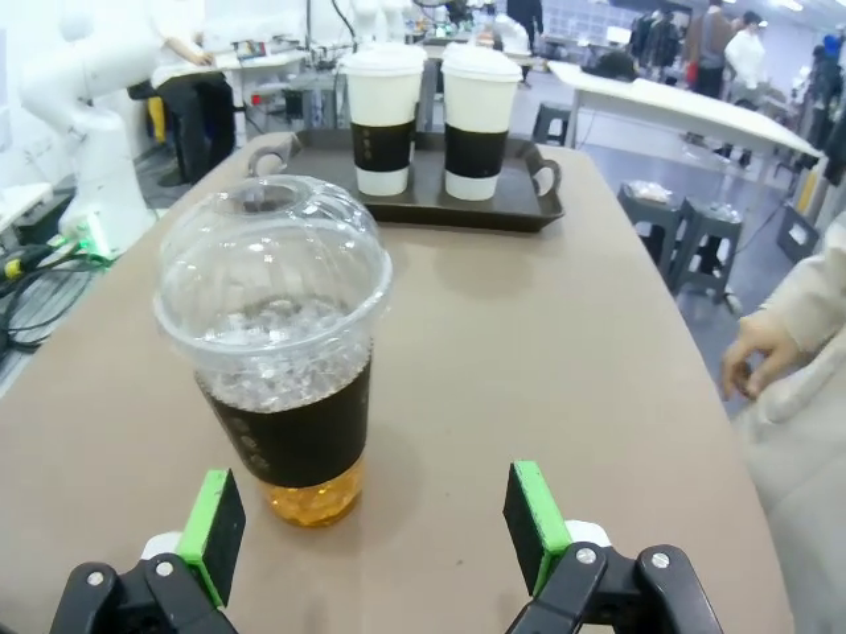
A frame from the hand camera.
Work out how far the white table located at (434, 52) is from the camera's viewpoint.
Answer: 195.2cm
